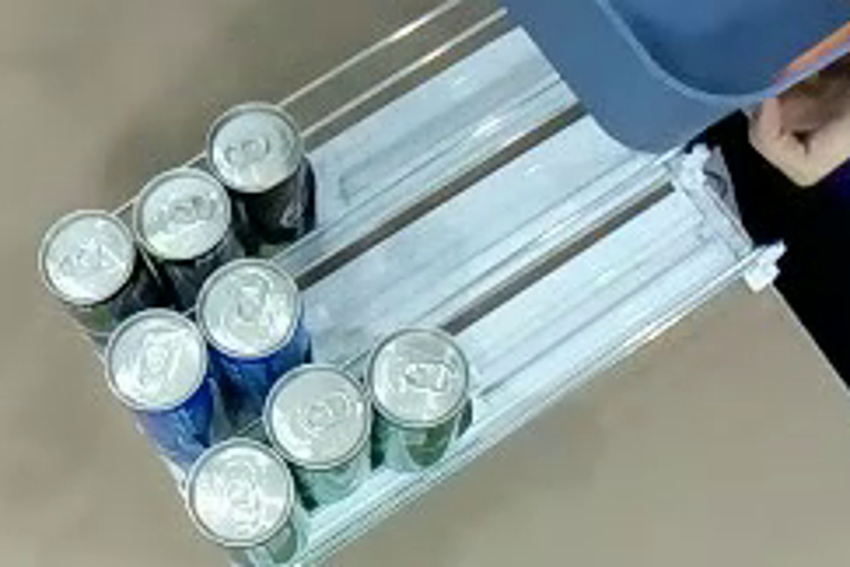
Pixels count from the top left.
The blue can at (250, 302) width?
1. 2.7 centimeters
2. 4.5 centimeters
2
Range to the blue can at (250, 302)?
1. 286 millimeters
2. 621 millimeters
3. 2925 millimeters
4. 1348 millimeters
2
